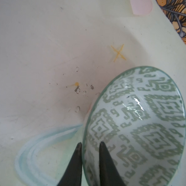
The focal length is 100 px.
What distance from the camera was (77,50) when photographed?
0.417 feet

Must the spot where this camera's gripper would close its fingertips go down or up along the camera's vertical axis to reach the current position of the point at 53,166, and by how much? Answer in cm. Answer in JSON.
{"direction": "down", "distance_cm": 3.0}

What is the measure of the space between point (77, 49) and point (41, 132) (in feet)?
0.32

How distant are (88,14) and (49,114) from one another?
126 mm

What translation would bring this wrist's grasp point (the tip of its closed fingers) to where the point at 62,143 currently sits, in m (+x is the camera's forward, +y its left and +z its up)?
(0.028, 0.033, -0.007)

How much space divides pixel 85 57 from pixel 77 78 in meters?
0.03

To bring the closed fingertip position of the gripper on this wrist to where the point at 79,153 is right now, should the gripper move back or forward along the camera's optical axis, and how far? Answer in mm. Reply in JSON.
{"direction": "back", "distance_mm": 19}

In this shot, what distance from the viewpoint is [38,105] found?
0.370 feet

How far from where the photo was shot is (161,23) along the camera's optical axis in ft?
0.61

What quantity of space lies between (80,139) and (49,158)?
0.04 meters

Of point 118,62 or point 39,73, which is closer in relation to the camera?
point 39,73

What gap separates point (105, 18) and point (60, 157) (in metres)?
0.18

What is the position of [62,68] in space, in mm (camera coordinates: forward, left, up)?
(121, 36, 27)

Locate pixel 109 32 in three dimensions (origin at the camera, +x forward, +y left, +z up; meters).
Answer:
(0.145, -0.023, 0.079)

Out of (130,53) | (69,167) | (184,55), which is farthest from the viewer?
(184,55)

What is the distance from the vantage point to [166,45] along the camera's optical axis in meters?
0.19

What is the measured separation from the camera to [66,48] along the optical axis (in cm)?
12.2

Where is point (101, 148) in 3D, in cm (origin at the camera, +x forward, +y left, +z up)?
(8.5, -0.7, -4.1)

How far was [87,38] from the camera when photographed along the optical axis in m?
0.13

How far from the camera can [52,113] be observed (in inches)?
4.66

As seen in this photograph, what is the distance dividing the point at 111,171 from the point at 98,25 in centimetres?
14.9

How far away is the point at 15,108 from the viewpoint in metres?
0.10

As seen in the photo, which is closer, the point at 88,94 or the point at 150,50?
the point at 88,94

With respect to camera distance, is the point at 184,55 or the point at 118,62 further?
the point at 184,55

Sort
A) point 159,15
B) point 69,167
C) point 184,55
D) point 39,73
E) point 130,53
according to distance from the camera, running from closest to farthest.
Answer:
point 69,167 → point 39,73 → point 130,53 → point 159,15 → point 184,55

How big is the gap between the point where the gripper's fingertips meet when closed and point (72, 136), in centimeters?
3.9

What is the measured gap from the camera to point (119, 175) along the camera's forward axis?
62mm
